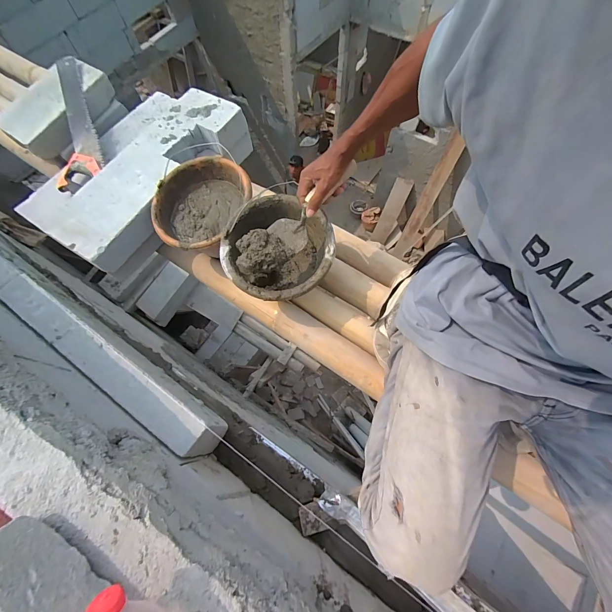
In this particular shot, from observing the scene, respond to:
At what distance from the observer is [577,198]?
0.635ft

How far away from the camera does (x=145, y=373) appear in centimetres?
62.7

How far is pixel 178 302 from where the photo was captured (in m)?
2.239

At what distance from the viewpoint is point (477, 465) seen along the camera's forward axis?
370 millimetres

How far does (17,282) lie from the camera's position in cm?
70.3

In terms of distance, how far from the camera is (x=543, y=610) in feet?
3.173

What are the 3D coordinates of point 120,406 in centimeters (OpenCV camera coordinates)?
(-36.7, 19.8, 59.3)

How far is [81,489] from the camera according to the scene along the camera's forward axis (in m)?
0.370

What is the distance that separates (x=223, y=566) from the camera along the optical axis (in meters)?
0.380

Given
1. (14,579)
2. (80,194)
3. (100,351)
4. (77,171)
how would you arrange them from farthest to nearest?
(77,171) → (80,194) → (100,351) → (14,579)

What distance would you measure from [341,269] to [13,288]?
2.588 ft

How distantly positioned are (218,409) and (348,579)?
46.0cm

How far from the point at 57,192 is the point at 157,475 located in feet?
2.751

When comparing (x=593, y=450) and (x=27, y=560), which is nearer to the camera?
(x=27, y=560)

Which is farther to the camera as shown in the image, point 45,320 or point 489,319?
point 45,320

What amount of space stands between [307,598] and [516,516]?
4.317 ft

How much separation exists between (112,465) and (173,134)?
817 mm

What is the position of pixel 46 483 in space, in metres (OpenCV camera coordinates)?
(-0.320, 0.218, 0.370)

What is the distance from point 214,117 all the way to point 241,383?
7.047 ft

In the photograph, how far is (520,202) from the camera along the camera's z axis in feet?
0.751

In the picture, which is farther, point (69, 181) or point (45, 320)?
point (69, 181)

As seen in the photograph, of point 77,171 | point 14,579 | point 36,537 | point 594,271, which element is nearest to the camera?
point 594,271

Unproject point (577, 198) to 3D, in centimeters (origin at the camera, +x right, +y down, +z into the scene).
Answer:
(17.5, -6.9, 19.4)
